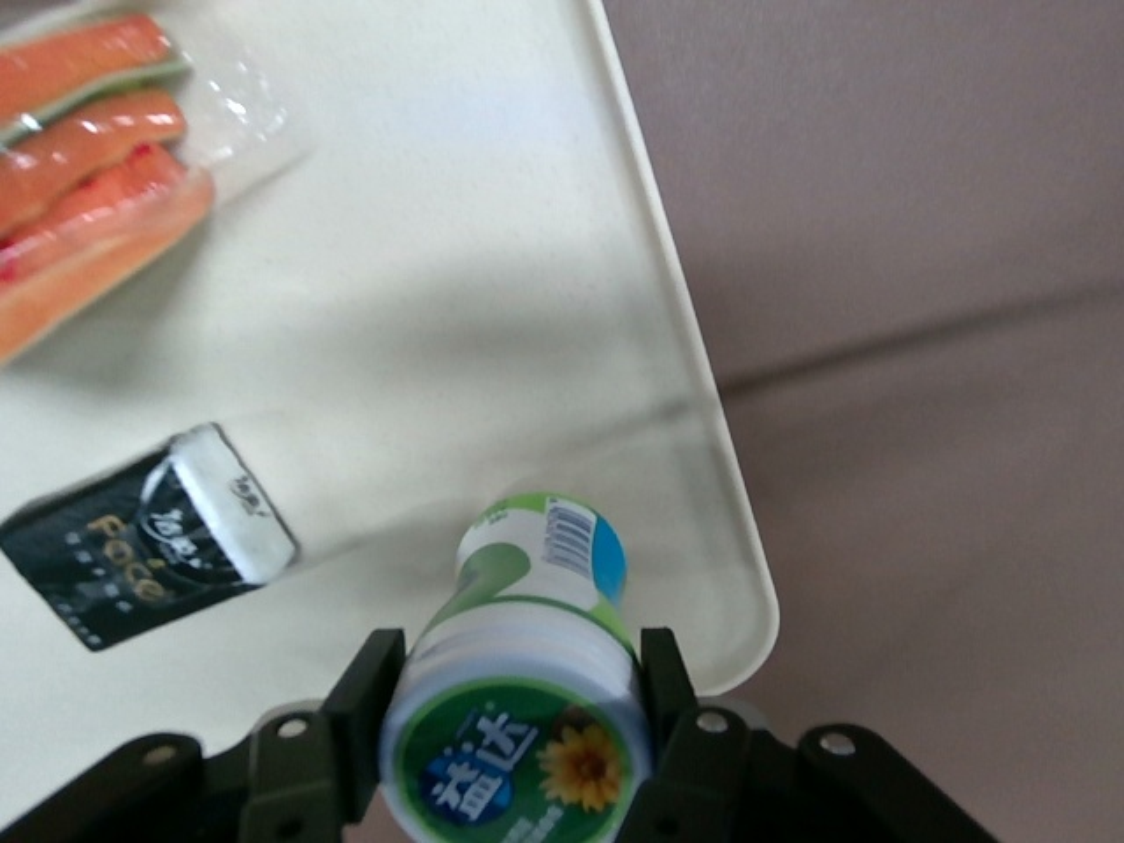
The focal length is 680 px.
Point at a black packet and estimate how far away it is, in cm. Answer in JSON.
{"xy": [172, 534], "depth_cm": 21.0}
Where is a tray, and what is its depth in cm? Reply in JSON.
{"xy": [434, 324], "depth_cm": 21.0}
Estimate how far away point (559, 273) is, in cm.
20.3
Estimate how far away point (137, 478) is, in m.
0.206
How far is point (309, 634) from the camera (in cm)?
25.3
